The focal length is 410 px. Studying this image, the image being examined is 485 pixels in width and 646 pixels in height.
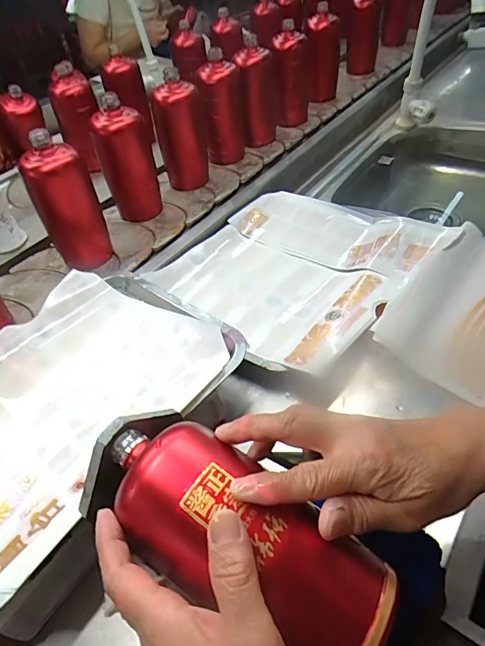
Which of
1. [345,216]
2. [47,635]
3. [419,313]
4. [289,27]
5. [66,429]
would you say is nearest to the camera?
[47,635]

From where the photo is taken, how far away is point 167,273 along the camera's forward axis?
589 mm

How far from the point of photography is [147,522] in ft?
0.78

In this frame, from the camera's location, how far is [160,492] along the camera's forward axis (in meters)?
0.25

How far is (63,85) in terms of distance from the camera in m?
0.79

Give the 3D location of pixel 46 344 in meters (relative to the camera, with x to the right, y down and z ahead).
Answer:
(-0.229, 0.025, 0.475)

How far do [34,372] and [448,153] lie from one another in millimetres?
933

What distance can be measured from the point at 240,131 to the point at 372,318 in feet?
1.95

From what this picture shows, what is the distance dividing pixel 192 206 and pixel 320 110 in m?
0.49

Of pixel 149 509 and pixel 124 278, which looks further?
pixel 124 278

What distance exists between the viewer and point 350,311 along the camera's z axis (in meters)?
0.48

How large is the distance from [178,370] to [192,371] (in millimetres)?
15

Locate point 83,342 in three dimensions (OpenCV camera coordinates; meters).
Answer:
(-0.185, 0.023, 0.474)

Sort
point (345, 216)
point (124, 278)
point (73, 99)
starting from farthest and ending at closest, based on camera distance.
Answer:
point (73, 99), point (345, 216), point (124, 278)

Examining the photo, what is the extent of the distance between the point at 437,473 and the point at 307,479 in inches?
2.89

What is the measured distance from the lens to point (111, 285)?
54.1 centimetres

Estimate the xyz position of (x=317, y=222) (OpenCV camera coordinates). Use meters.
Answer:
(0.123, -0.164, 0.664)

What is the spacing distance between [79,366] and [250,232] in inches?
13.85

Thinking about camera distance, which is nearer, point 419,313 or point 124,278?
point 419,313

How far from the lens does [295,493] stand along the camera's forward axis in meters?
0.22

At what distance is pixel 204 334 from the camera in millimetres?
434

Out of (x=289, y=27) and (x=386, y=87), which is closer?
(x=289, y=27)

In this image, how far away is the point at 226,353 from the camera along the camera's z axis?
417 mm
